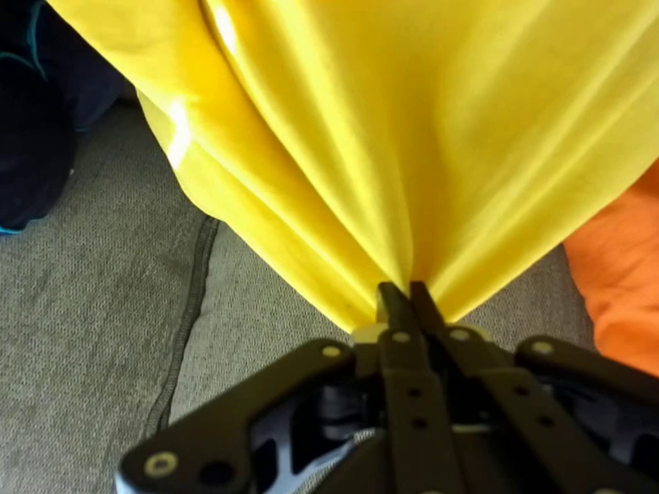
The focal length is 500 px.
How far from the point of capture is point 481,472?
0.280ft

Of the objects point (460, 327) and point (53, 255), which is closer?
point (460, 327)

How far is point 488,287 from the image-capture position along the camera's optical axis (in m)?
0.170

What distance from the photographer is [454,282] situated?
0.168m

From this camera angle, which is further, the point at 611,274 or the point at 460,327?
the point at 611,274

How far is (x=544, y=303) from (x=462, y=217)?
1.118 ft

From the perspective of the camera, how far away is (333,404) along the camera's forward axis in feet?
0.389

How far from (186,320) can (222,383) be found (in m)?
0.073

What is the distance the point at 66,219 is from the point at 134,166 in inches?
3.55

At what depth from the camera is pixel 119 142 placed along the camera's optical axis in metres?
0.536

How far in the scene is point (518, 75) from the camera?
16.5cm

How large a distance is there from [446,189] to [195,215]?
1.323ft

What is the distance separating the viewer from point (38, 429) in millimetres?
423

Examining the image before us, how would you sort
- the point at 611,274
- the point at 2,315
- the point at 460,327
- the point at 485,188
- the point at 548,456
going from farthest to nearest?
the point at 2,315 → the point at 611,274 → the point at 485,188 → the point at 460,327 → the point at 548,456

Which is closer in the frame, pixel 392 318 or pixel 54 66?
pixel 392 318

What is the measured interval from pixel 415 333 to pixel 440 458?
5.8 centimetres

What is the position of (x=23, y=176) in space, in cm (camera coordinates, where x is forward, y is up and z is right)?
(39.7, 5.6, -24.5)

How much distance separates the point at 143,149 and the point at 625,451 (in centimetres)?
52.9

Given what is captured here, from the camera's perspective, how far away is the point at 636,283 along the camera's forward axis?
1.218ft

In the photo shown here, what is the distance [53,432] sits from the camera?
1.393ft

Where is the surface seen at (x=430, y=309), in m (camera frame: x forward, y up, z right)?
(0.148, -0.018, 0.030)

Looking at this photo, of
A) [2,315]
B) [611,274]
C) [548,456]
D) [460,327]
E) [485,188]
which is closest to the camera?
[548,456]

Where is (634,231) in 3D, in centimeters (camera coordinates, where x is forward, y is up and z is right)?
(37.7, 1.1, 22.4)
